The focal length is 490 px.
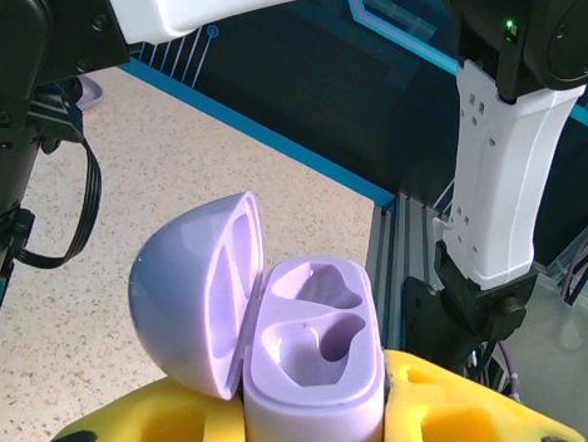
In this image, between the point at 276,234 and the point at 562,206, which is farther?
the point at 562,206

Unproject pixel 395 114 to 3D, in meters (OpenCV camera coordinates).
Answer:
(0.151, -0.157, 0.715)

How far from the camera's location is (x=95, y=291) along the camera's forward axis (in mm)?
403

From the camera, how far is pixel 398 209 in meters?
0.74

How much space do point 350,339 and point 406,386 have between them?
0.43 inches

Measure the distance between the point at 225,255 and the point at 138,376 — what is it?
0.33 meters

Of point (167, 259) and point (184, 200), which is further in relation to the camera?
point (184, 200)

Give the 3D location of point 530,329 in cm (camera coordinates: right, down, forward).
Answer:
(31.3, 14.3, 63.6)

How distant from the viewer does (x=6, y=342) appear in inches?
13.48

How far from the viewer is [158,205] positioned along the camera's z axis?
0.51 metres

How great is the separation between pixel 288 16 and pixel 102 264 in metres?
0.44

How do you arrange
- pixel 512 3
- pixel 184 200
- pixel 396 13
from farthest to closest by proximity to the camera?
pixel 396 13 > pixel 184 200 > pixel 512 3

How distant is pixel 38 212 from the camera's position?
0.44 m

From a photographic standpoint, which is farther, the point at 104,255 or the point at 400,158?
the point at 400,158

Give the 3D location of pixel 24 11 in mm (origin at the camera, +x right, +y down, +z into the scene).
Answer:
(-86, -66, 154)

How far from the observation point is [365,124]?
2.405 feet

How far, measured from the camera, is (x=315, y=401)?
0.205 feet

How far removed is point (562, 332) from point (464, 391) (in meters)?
0.70

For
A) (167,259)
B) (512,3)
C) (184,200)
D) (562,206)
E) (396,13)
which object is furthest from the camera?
(562,206)

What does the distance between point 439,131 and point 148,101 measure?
41.8cm

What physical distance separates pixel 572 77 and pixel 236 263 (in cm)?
24.0

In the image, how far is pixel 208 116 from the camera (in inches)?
27.61

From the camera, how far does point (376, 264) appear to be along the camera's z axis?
61.3 centimetres
